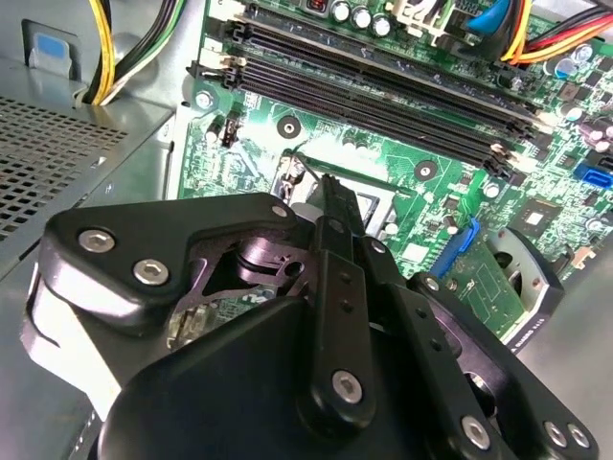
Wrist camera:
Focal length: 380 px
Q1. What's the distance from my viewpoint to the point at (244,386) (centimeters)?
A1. Roughly 6.5 centimeters.

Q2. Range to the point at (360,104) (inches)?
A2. Roughly 7.0 inches.

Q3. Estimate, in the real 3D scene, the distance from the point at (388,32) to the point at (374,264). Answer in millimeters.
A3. Roughly 100 millimeters.

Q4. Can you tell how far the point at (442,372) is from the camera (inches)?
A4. Roughly 3.1 inches.

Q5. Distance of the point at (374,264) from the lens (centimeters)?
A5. Roughly 11.8 centimeters.

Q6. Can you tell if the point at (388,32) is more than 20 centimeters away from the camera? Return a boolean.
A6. False

